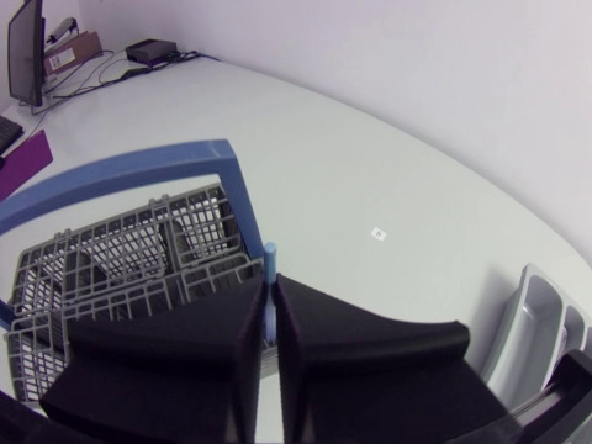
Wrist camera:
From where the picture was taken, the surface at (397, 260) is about 13 in away.
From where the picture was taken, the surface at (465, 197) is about 16 in away.
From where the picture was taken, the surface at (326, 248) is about 13 in away.
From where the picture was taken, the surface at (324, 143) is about 19 in away.
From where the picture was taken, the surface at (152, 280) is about 7 in away.
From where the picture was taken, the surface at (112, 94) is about 24 in away.
